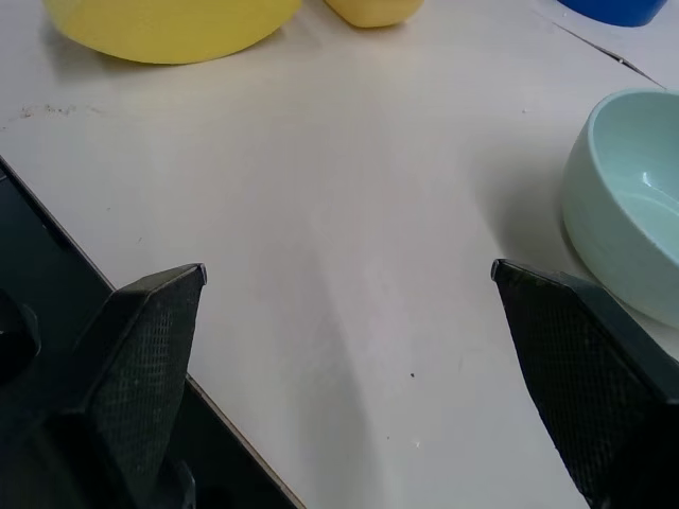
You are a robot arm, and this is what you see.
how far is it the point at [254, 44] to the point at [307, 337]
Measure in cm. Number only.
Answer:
19.6
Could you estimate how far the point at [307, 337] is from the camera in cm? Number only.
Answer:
16.1
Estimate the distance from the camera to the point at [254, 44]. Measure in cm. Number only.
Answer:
26.2
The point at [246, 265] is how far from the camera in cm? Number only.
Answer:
17.5
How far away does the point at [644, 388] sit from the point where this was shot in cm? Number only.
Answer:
5.8
